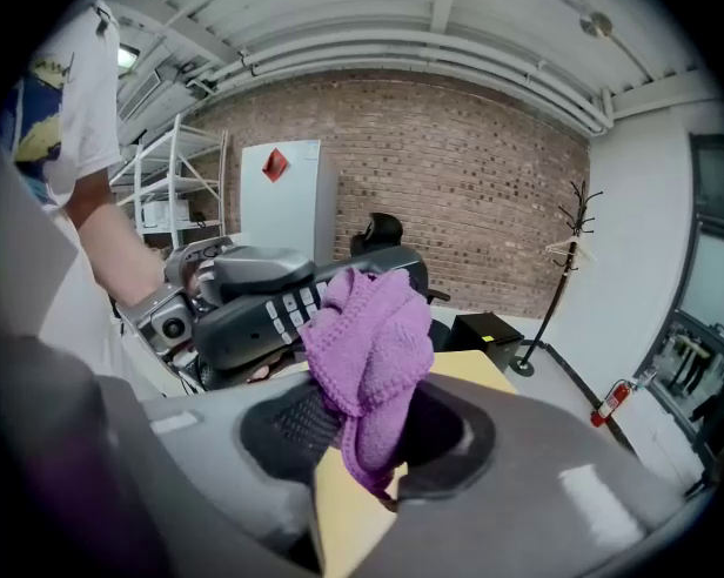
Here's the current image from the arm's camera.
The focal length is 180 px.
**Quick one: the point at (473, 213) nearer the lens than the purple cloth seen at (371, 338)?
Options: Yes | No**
No

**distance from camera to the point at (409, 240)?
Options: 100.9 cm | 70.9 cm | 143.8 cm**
143.8 cm

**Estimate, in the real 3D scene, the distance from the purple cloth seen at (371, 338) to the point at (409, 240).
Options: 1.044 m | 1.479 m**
1.479 m

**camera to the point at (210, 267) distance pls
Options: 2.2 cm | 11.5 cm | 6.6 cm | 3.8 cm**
11.5 cm

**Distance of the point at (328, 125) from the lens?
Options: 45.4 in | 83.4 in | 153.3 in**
45.4 in

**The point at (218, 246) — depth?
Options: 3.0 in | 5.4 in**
5.4 in

